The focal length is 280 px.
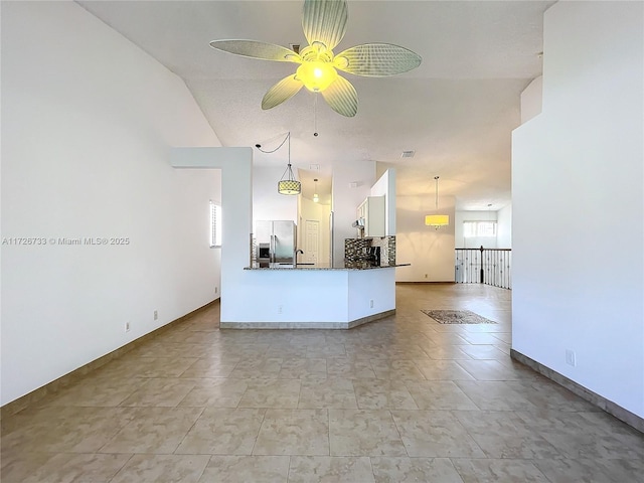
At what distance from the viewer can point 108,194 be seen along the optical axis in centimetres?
303

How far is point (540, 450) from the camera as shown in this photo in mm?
1710

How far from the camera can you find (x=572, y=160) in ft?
8.06

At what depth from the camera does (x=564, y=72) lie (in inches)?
99.6

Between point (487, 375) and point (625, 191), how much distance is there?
1892 mm

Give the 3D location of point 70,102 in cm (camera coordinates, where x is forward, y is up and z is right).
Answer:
(257, 127, -229)

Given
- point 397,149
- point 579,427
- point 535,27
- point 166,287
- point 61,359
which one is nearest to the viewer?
point 579,427

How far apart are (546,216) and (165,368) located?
4.07m

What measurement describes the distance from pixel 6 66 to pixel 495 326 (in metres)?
6.15

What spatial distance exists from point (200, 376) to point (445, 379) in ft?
7.60

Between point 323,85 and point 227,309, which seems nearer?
point 323,85

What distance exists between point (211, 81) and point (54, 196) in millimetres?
2993

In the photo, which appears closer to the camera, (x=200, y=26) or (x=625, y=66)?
(x=625, y=66)

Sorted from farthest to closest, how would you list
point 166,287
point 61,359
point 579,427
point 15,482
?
point 166,287, point 61,359, point 579,427, point 15,482

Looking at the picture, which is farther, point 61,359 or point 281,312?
point 281,312

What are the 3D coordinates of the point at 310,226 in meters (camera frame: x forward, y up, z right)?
(9.75, 0.50, -0.40)

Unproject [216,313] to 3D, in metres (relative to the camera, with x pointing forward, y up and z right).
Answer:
(5.24, -1.34, -1.96)

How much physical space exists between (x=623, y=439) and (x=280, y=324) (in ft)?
11.7

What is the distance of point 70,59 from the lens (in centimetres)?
258

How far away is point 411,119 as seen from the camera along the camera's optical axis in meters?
5.27

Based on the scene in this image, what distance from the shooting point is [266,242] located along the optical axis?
719 cm

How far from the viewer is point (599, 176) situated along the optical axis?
2.22 metres

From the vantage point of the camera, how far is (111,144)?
306cm
